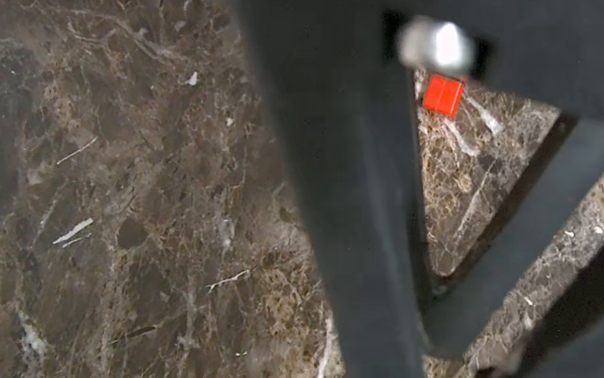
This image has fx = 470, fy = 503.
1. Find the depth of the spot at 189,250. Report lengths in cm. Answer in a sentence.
I'd estimate 28.6cm.
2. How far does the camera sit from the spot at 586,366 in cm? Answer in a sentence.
I'd say 5.0cm.
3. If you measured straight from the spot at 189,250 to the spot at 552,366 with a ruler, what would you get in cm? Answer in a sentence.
I'd say 25.0cm.
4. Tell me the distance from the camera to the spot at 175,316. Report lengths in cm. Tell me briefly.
About 28.8cm from the camera.
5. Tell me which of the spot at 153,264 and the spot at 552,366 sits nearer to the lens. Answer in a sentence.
Pretty sure it's the spot at 552,366.
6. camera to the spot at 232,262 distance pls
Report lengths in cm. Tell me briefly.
About 27.6cm.
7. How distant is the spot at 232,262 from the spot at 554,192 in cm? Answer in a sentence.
I'd say 21.0cm.
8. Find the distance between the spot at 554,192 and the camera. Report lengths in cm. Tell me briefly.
Somewhere near 8.6cm.
